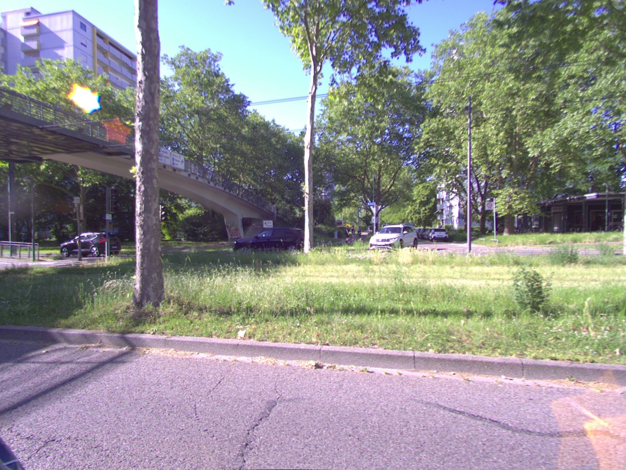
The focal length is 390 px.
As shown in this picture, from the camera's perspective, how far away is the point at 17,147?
15.8 metres

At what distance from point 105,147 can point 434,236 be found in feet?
111

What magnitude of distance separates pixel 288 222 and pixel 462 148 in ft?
70.8

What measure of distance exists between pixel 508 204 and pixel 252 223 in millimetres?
29301

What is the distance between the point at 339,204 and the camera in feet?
260

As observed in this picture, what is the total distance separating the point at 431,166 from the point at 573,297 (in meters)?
35.7

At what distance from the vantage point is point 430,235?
143 ft

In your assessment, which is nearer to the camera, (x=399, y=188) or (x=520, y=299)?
(x=520, y=299)

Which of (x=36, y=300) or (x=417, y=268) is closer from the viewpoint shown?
(x=36, y=300)

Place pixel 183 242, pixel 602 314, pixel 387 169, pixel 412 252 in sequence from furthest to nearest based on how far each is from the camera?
pixel 387 169 > pixel 183 242 > pixel 412 252 > pixel 602 314

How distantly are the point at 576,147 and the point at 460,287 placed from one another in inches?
1307

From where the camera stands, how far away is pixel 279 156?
5786 centimetres

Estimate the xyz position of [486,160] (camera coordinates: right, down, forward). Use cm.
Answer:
(1683, -702, 3923)

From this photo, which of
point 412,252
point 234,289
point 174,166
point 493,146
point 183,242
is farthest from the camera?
point 183,242

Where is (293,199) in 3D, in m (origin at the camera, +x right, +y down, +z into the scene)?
(-2.70, -4.65, 52.99)

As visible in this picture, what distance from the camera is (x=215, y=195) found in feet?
117

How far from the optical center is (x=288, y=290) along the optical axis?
7.10 meters

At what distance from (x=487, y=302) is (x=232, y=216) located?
36501 mm

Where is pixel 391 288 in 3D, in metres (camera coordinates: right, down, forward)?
(1.35, 0.90, 6.86)

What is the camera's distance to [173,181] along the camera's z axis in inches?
1099

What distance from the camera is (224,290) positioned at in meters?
7.24

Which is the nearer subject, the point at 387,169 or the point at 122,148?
the point at 122,148

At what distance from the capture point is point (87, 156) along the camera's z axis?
63.7 ft
